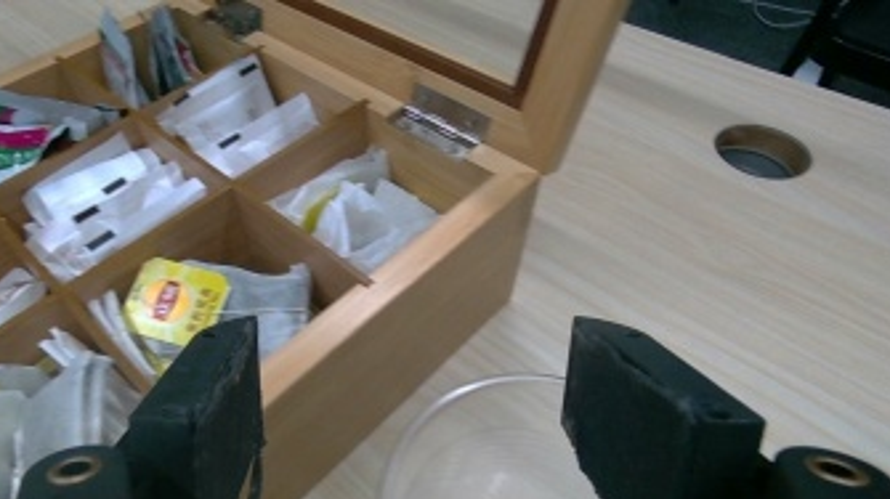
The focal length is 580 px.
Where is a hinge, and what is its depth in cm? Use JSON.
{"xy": [437, 118], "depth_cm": 23.2}
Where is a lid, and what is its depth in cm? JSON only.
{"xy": [506, 33], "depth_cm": 41.3}
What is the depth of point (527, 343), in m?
0.254
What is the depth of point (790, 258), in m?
0.276
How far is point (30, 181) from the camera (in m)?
0.226
